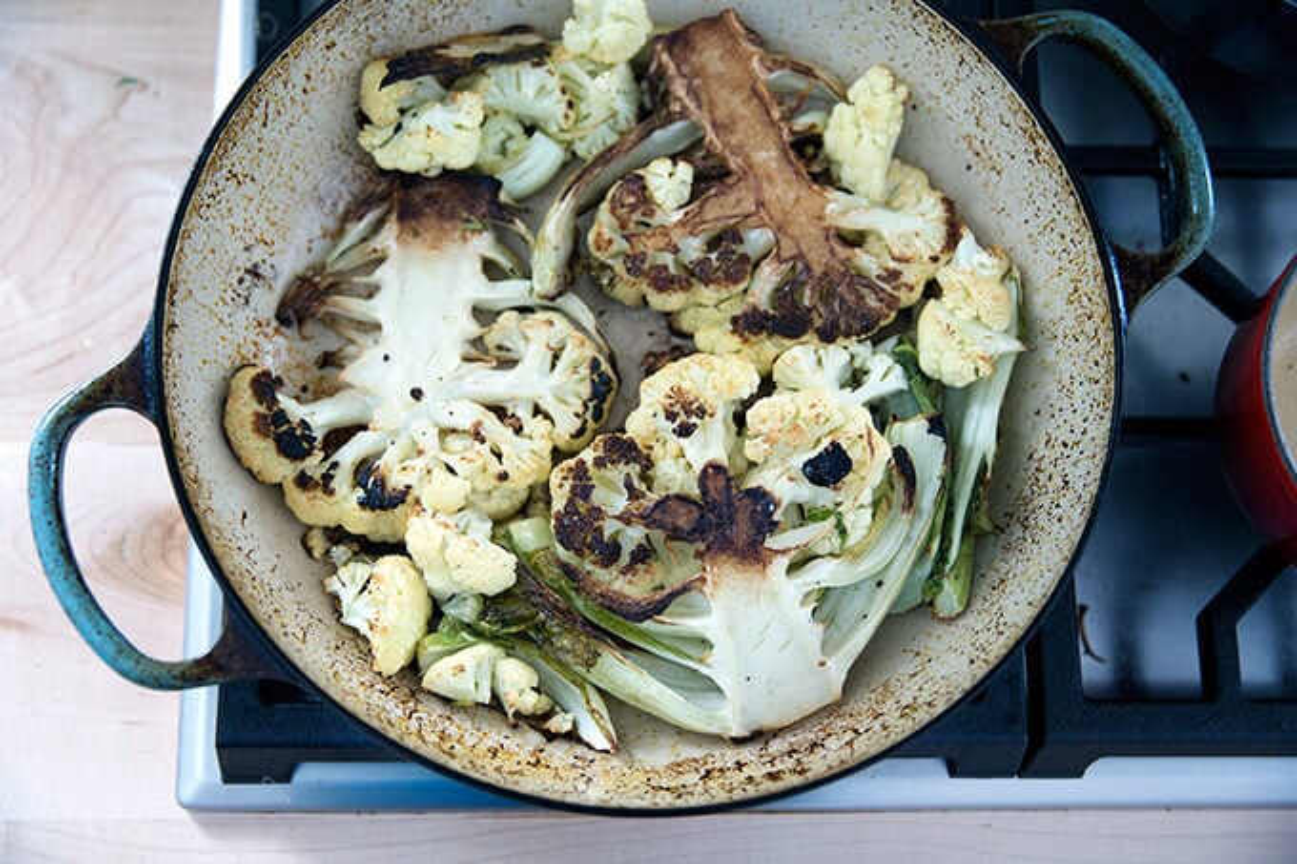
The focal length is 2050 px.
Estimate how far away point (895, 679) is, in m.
0.668
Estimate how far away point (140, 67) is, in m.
0.774
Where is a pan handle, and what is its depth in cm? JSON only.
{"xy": [61, 554], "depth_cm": 62.0}
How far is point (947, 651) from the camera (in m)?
0.667
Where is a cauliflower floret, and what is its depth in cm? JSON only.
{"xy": [422, 372], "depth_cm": 69.0}
